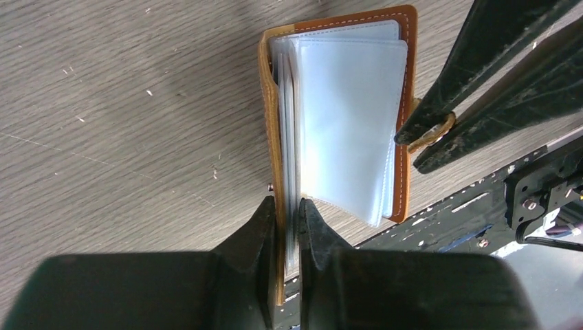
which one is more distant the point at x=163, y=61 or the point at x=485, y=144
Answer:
the point at x=163, y=61
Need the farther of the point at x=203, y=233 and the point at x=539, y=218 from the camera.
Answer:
the point at x=539, y=218
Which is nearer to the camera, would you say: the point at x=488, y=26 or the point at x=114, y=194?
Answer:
the point at x=488, y=26
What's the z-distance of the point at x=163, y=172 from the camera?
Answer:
167 mm
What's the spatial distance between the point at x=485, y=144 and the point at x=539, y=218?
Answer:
291 mm
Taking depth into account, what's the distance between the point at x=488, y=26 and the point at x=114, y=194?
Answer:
180 mm
